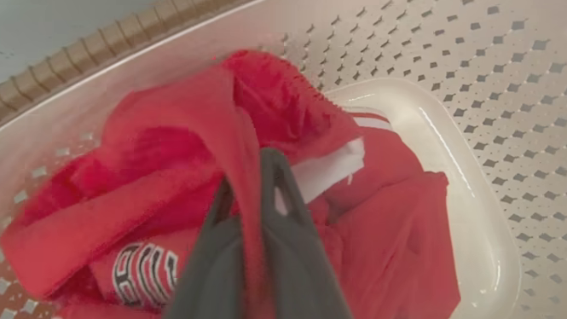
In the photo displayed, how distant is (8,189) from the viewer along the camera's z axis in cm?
15.6

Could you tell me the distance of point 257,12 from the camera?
153mm

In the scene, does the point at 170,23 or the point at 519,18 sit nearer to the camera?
the point at 170,23

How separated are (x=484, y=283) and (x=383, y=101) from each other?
0.137 m

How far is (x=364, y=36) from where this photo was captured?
0.211 meters

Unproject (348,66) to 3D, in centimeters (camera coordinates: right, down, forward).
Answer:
(3.6, -5.3, 23.9)

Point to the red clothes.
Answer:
(150, 139)

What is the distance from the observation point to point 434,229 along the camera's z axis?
22.5 centimetres

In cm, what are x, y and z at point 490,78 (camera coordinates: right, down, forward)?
(12.2, -4.9, 25.2)

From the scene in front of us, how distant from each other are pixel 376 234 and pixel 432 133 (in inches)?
4.62

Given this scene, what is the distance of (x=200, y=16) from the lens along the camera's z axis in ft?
0.460

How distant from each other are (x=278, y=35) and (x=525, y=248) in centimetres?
21.8

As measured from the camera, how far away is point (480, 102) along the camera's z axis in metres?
0.276

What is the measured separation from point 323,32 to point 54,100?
11.6cm

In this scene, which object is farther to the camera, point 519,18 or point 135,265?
point 519,18

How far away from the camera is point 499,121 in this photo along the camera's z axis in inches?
10.62

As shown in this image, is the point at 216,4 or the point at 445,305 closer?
the point at 216,4

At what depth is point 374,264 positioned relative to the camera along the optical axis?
0.206 meters
